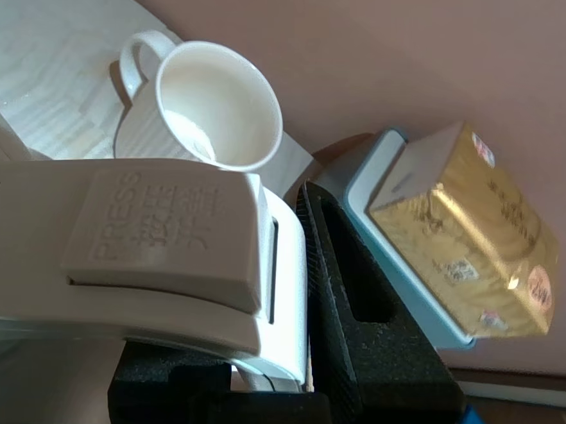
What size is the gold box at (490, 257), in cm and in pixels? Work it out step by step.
Real size ≈ 16.2 cm
Endpoints: (403, 150), (548, 329)
Size in pixels = sqrt((548 - 403)^2 + (329 - 150)^2) = 230 px
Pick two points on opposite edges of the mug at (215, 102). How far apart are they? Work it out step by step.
Real size ≈ 11.4 cm
Endpoints: (127, 93), (280, 110)
Size in pixels = sqrt((280 - 127)^2 + (110 - 93)^2) = 154 px
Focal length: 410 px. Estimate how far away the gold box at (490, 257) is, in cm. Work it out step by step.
Depth = focal length * real size / size in pixels = 410 * 16.2 / 230 = 28.9 cm
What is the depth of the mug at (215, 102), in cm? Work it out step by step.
Depth = focal length * real size / size in pixels = 410 * 11.4 / 154 = 30.4 cm
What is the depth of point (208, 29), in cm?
36.9
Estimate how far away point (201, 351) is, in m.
0.065
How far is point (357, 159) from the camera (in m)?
0.350
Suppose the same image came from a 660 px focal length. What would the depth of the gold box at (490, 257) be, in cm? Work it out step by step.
Depth = focal length * real size / size in pixels = 660 * 16.2 / 230 = 46.5 cm
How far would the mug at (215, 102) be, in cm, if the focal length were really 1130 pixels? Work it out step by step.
Depth = focal length * real size / size in pixels = 1130 * 11.4 / 154 = 83.6 cm
